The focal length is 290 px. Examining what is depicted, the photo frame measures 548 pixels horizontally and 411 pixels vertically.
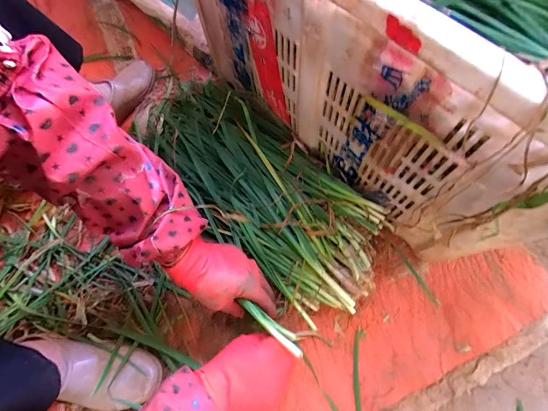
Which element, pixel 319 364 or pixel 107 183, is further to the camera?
pixel 319 364

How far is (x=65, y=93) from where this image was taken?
238 mm

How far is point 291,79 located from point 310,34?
100 millimetres

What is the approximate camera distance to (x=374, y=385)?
16.62 inches

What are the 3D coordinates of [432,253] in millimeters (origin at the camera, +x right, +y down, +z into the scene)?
(237, 72, 432)

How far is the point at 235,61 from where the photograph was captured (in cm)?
49.8

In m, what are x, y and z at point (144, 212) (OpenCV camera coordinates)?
(-0.129, 0.007, 0.290)

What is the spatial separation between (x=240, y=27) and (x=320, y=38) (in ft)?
0.532

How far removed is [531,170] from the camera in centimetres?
22.2

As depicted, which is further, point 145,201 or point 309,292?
point 309,292

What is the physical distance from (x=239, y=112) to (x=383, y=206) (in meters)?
0.310

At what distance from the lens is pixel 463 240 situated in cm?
35.1

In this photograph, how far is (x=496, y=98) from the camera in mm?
190

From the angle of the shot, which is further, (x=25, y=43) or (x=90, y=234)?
(x=90, y=234)

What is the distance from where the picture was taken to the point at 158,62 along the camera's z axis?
650 millimetres

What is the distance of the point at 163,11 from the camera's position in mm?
579

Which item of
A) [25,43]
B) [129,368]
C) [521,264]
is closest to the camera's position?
[25,43]

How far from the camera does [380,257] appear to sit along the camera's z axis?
484 mm

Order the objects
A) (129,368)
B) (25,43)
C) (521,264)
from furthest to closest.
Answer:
(521,264) > (129,368) > (25,43)

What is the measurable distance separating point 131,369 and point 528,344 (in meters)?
0.586

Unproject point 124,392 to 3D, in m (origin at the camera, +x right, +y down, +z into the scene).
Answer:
(-0.201, 0.251, 0.389)

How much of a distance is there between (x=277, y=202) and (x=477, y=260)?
0.349 m

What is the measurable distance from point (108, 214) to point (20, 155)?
3.33 inches
